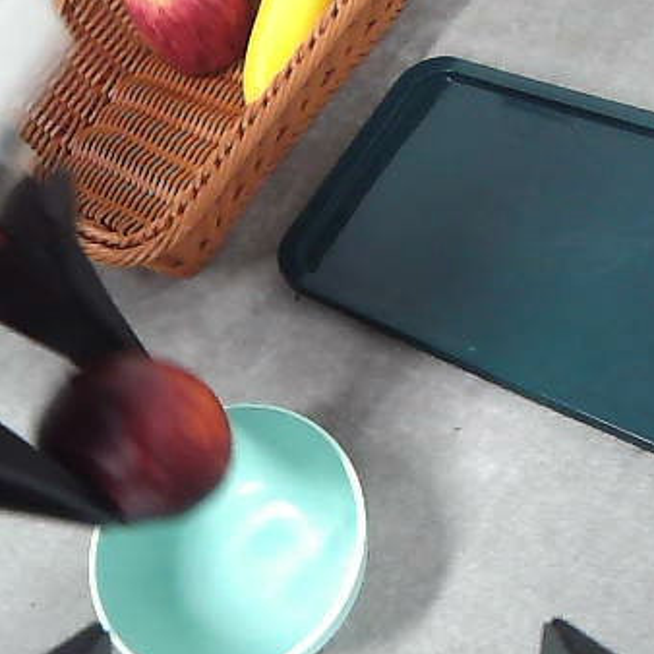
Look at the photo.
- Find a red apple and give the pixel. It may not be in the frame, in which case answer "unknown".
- column 188, row 16
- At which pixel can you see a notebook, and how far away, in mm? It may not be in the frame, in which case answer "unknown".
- unknown
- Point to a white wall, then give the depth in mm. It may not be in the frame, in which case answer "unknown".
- unknown
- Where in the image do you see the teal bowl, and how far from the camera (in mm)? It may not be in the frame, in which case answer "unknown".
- column 240, row 562, 408 millimeters
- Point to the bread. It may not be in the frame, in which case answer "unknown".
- unknown
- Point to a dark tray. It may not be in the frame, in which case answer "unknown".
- column 600, row 248
